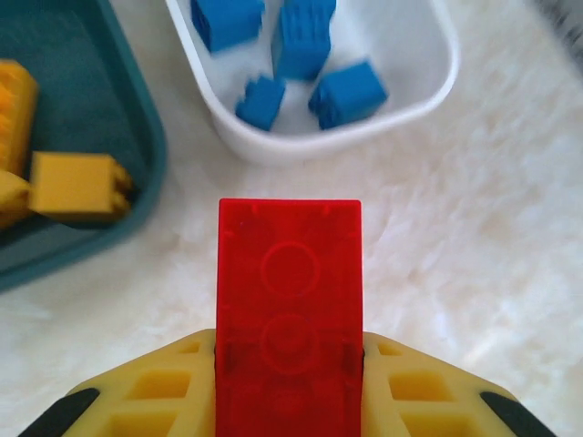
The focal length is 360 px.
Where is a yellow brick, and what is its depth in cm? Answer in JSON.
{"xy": [77, 187], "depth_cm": 19.1}
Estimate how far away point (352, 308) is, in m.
0.077
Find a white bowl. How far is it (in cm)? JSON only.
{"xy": [407, 38], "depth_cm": 24.9}
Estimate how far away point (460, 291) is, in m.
0.262
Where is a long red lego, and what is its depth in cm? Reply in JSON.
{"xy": [288, 366], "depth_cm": 7.4}
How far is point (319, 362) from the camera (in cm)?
7.4
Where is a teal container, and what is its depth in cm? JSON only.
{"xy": [96, 108], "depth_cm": 23.2}
